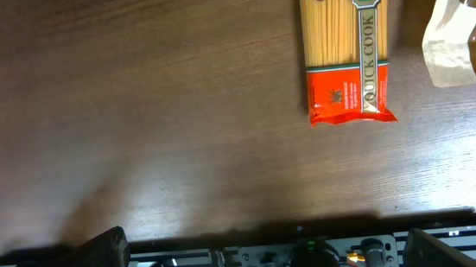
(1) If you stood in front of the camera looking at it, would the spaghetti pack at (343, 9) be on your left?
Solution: yes
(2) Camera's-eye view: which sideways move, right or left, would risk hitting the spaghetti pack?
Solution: right
